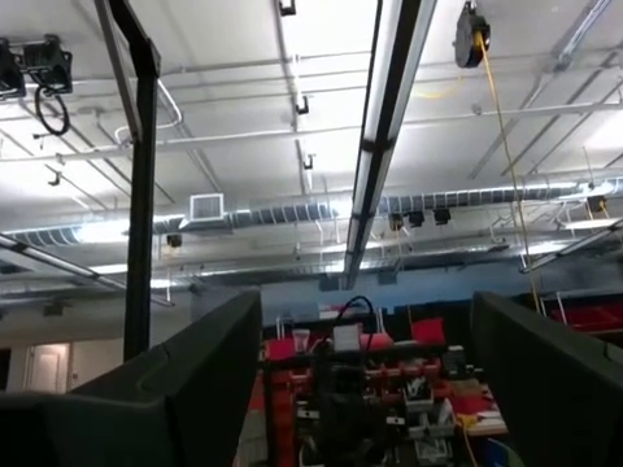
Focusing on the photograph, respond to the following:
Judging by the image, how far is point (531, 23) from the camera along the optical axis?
2.589 metres

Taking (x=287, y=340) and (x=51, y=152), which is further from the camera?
(x=51, y=152)

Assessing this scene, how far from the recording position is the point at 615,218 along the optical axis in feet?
15.957

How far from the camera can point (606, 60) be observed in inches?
114.26

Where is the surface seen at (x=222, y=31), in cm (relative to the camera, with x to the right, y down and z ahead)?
(-55.4, -126.5, 262.5)

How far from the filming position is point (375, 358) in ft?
7.497

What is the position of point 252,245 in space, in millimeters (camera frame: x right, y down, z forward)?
(-731, 154, 5252)

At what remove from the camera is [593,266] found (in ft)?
17.338

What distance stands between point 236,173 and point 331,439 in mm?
3761

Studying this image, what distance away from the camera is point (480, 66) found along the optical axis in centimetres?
291.1

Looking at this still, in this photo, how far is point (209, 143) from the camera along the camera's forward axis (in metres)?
3.529

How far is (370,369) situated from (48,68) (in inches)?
99.78

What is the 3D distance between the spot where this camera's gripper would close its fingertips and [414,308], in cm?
523.2

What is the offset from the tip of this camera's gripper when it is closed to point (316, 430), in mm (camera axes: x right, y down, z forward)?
(-7, 256, 472)

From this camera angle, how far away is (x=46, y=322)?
5494 millimetres

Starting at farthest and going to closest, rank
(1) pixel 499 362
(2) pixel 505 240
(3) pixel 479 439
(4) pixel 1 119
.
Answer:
(2) pixel 505 240 → (4) pixel 1 119 → (3) pixel 479 439 → (1) pixel 499 362

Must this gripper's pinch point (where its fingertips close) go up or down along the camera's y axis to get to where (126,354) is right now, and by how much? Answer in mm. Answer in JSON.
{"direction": "down", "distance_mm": 200}

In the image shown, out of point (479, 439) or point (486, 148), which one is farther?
point (486, 148)

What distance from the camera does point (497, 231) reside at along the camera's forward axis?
5.039m

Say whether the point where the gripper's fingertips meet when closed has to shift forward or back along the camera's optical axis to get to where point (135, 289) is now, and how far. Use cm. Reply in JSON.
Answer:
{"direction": "forward", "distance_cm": 68.2}

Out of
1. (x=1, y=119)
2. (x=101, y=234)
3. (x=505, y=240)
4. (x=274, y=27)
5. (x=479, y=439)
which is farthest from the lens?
(x=505, y=240)

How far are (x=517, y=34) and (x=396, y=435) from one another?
286.1 centimetres

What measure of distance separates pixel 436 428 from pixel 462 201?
2898 mm

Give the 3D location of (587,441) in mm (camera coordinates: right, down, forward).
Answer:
(43, 33, 63)

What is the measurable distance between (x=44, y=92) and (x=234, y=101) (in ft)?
4.039

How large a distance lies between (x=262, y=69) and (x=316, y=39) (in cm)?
44.9

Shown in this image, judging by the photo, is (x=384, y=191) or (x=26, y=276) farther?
(x=26, y=276)
